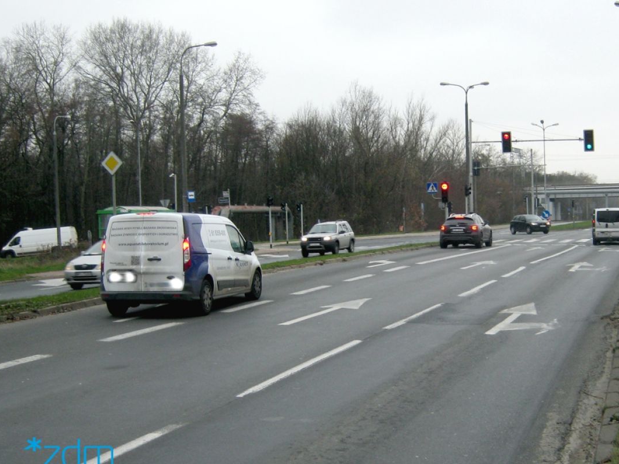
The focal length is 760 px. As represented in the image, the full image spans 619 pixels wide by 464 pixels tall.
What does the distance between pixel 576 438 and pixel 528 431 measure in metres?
0.39

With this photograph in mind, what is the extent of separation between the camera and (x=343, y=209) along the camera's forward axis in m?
73.7

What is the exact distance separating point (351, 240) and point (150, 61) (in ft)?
98.6

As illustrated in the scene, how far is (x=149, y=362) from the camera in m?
9.26

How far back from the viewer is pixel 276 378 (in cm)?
831

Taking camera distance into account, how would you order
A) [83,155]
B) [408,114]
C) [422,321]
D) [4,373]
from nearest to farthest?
[4,373]
[422,321]
[83,155]
[408,114]

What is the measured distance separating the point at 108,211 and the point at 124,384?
39.6 meters

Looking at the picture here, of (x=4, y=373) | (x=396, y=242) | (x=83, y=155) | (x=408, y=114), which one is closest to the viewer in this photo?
(x=4, y=373)

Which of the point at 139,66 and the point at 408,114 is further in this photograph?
the point at 408,114

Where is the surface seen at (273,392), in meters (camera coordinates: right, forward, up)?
(-0.36, 7.64, -1.62)

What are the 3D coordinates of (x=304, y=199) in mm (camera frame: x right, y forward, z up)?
(-484, 70635, 3000)

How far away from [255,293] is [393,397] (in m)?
9.03

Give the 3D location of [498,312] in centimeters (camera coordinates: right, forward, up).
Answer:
(348, 1395, -148)

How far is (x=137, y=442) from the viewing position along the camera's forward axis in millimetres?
5925

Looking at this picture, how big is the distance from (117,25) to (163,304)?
4891 cm

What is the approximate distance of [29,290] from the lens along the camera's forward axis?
869 inches

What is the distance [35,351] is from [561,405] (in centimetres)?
673

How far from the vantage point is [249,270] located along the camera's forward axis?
52.3 feet

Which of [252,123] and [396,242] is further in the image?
[252,123]

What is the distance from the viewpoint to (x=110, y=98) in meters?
58.5

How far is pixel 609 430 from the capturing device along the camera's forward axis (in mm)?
5966

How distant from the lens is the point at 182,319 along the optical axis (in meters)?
13.5

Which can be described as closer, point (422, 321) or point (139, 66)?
point (422, 321)
